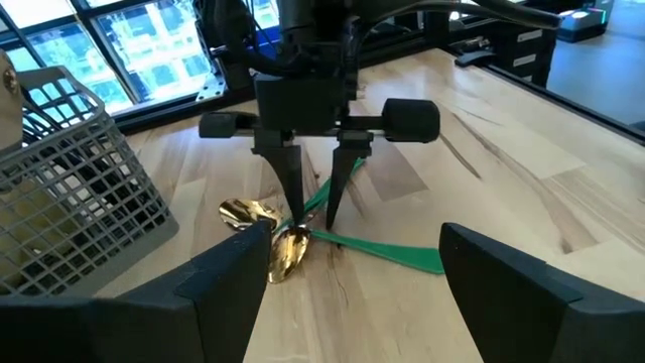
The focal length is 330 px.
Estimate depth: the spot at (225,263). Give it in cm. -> approximately 7.4 centimetres
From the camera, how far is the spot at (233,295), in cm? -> approximately 7.6 centimetres
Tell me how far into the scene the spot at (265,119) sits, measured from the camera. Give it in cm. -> approximately 20.3 centimetres
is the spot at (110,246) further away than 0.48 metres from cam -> no
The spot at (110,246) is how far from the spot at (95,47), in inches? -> approximately 125.2 inches
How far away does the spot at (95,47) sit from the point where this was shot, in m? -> approximately 2.674 metres
